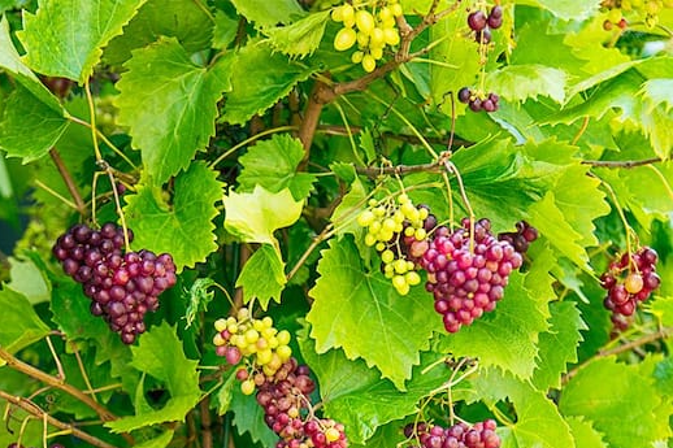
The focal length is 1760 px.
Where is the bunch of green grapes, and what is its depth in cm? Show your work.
Pixel: (393, 235)
Opposite edges: (390, 198), (403, 294)
Span in pixels = √((403 - 390)² + (294 - 198)²) = 97 px
Real span ≈ 8.1 cm
Distance = focal length · real span / span in pixels = 1760 · 8.1 / 97 = 147.0 cm
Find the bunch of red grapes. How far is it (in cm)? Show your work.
Pixel: (114, 275)
Opposite edges: (69, 230), (152, 311)
Span in pixels = √((152 - 69)² + (311 - 230)²) = 116 px
Real span ≈ 10.1 cm
Distance = focal length · real span / span in pixels = 1760 · 10.1 / 116 = 153.2 cm
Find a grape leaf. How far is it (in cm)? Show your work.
Pixel: (368, 314)
Opposite edges: (318, 268), (419, 362)
Span in pixels = √((419 - 318)² + (362 - 268)²) = 138 px
Real span ≈ 12.0 cm
Distance = focal length · real span / span in pixels = 1760 · 12.0 / 138 = 153.0 cm
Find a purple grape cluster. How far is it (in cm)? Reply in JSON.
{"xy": [296, 423], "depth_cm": 150.5}
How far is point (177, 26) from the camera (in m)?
1.634
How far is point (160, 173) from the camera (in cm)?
158.5
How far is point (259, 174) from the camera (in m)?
1.585
